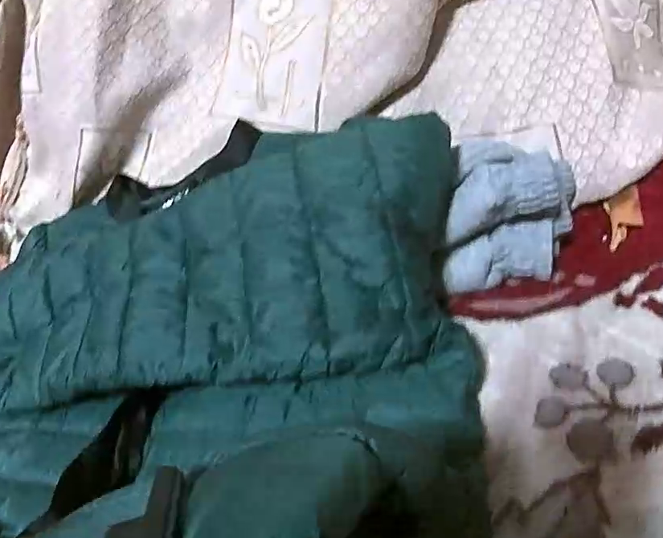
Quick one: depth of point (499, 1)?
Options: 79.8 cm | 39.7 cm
39.7 cm
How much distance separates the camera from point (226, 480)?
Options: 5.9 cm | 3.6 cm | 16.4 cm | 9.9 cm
9.9 cm
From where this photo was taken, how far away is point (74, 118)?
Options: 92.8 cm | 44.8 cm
44.8 cm
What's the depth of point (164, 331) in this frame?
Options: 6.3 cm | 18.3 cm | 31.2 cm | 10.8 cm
31.2 cm
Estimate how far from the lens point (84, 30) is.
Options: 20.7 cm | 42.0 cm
42.0 cm
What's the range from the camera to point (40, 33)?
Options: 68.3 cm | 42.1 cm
42.1 cm
